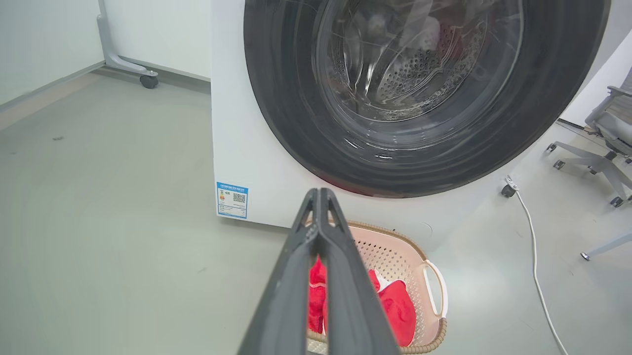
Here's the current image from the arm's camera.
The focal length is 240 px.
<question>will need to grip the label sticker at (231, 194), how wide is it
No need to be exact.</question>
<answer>7 cm.</answer>
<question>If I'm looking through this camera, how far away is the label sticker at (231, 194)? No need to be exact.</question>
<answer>55 cm.</answer>
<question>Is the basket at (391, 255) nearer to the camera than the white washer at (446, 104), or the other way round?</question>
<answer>The white washer.</answer>
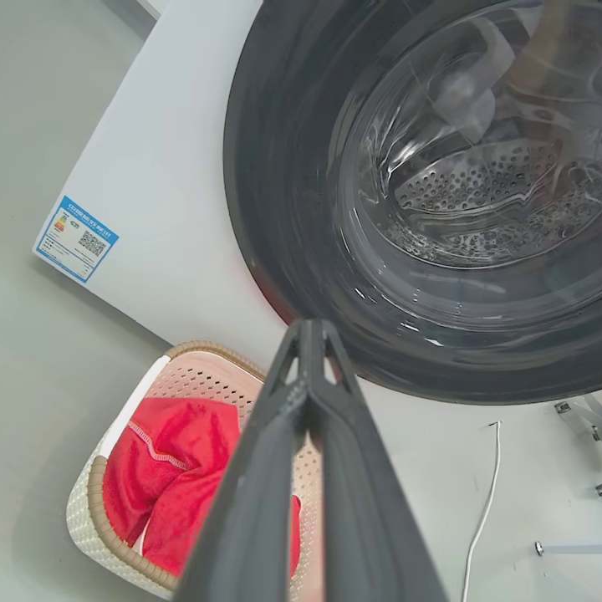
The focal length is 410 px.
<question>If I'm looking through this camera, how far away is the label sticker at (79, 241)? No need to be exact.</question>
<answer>47 cm.</answer>
